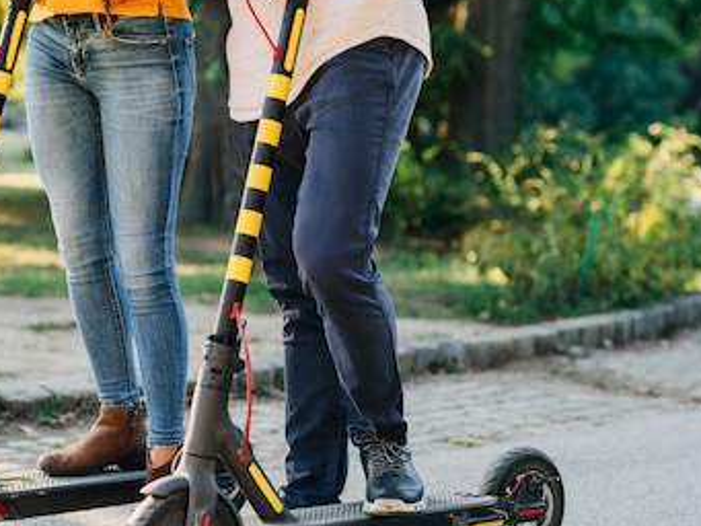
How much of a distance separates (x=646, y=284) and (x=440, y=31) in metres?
4.93

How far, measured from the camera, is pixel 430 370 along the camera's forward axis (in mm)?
8015

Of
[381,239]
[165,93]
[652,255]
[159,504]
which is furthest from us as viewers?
[381,239]

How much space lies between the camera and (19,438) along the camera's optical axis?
19.4ft

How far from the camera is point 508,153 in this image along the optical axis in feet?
50.1

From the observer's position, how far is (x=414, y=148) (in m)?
15.9

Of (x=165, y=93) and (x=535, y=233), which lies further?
(x=535, y=233)

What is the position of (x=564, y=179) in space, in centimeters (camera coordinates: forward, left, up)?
(1281, -170, 66)

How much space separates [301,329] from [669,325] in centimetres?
633

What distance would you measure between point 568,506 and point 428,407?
1951 millimetres

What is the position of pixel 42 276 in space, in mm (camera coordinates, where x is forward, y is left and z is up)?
(10688, 2070, -90)

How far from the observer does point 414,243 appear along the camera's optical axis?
47.1 feet

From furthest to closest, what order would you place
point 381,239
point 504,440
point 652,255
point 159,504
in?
point 381,239, point 652,255, point 504,440, point 159,504

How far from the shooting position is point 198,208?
15463mm

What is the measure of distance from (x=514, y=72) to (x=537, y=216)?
346cm

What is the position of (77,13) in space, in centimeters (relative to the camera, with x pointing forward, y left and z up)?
(417, 72, 66)

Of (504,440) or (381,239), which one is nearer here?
(504,440)

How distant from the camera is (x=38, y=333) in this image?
806cm

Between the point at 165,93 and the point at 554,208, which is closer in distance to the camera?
the point at 165,93

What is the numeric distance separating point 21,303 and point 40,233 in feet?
17.5

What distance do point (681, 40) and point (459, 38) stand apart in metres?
4.30

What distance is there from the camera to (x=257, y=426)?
6.50 m

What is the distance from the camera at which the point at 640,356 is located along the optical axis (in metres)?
9.02
